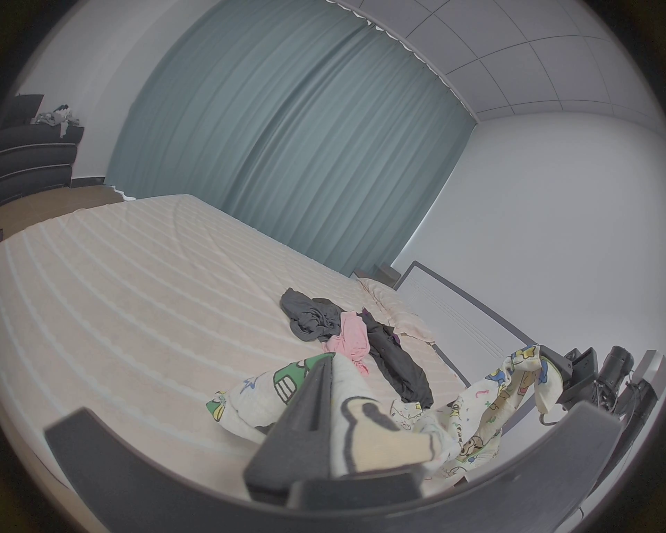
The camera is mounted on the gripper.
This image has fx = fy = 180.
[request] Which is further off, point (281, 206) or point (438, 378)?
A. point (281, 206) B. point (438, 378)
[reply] A.
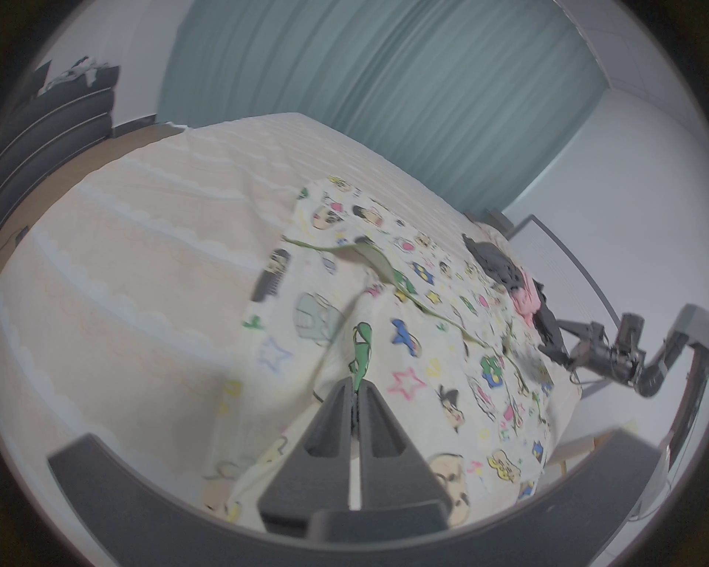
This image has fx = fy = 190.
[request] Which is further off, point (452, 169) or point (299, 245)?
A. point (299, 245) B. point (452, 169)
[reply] B.
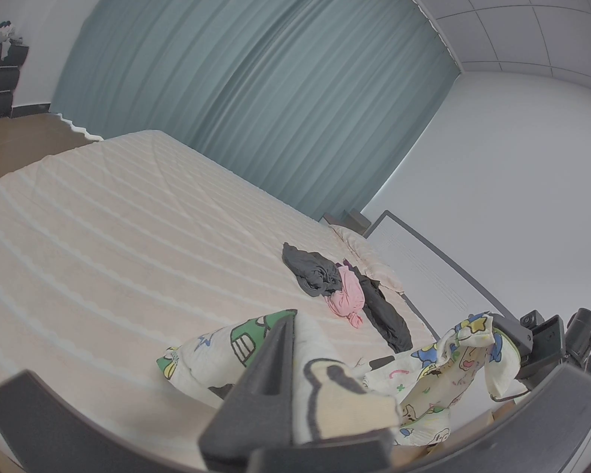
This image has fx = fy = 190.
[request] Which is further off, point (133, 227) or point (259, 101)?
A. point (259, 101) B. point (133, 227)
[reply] A.
